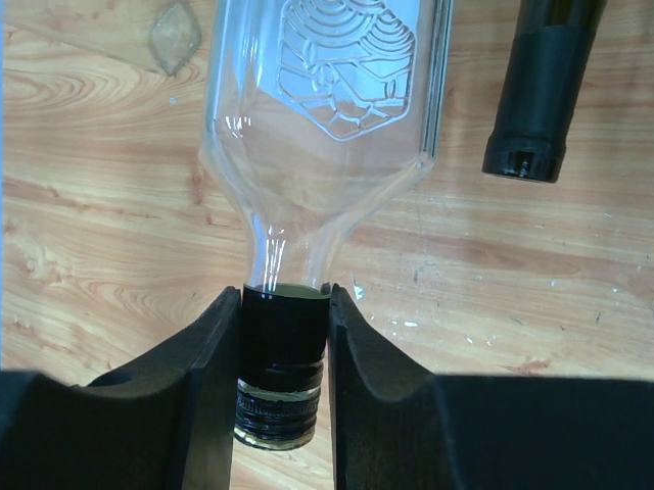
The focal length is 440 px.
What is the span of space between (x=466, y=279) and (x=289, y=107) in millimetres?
200

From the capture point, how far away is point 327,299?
0.422 ft

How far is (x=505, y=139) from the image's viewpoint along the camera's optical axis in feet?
0.59

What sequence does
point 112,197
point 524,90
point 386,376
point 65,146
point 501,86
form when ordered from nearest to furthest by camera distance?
point 386,376, point 524,90, point 501,86, point 112,197, point 65,146

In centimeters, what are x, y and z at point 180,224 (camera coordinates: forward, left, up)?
(38.3, 13.0, 1.9)

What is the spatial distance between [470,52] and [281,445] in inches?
9.60

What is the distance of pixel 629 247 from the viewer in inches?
9.37

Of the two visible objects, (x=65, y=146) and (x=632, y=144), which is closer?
(x=632, y=144)

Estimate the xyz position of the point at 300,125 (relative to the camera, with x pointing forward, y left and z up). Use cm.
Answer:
(11.1, 0.7, 3.0)

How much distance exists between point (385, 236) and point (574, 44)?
0.16 m

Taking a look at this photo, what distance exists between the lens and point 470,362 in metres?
0.28

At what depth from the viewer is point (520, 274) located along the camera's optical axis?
0.862 feet

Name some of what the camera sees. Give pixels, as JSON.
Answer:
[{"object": "clear wine bottle", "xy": [335, 101]}]

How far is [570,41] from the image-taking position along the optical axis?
0.17m

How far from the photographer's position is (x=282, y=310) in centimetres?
12.1

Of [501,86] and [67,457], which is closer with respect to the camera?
[67,457]

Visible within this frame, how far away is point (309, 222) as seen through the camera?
0.12 metres
